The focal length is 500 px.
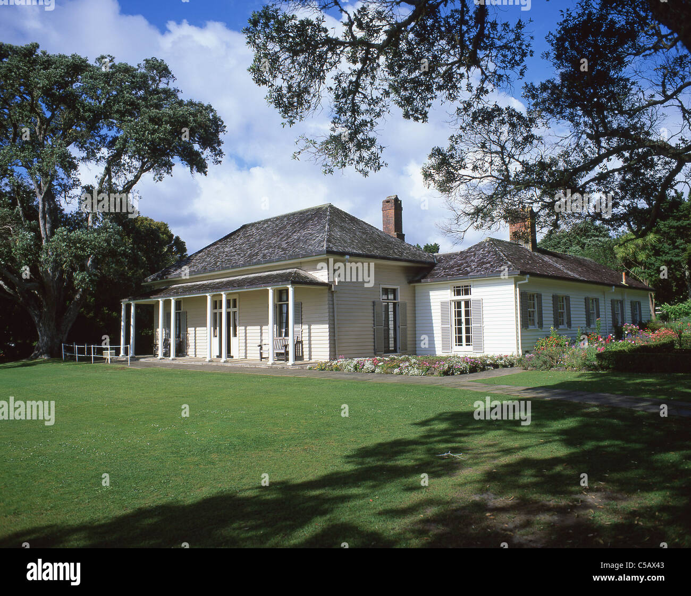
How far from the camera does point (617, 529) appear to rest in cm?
368

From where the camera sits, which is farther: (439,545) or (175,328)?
(175,328)

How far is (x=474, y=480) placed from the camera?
4789mm

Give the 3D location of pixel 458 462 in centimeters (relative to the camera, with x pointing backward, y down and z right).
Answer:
(-547, 180, 124)

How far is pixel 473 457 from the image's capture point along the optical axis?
18.5ft

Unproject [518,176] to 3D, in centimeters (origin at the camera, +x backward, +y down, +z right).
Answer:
(-856, -209, 297)

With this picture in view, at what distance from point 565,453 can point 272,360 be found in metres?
13.4

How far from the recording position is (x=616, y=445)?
5.86 m

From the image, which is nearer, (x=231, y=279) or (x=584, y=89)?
(x=584, y=89)

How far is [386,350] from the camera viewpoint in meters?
20.6

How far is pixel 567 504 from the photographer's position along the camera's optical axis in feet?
13.6

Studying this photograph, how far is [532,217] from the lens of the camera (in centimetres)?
867

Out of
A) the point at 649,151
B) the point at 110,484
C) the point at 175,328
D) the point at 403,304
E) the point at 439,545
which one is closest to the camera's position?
the point at 439,545

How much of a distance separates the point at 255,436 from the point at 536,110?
23.7 ft

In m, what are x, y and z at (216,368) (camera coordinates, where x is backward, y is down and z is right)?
(-18.11, 2.56, -4.69)

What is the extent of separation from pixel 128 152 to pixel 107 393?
16.6m

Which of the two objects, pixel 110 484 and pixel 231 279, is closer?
pixel 110 484

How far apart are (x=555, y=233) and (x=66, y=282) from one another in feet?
84.4

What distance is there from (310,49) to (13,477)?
736 cm

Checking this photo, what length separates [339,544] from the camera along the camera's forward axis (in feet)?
11.3

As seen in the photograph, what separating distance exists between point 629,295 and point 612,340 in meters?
10.8

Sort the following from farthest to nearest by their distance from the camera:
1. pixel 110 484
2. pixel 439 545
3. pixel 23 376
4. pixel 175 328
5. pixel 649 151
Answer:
pixel 175 328 → pixel 23 376 → pixel 649 151 → pixel 110 484 → pixel 439 545

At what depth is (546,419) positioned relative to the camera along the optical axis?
24.5 ft
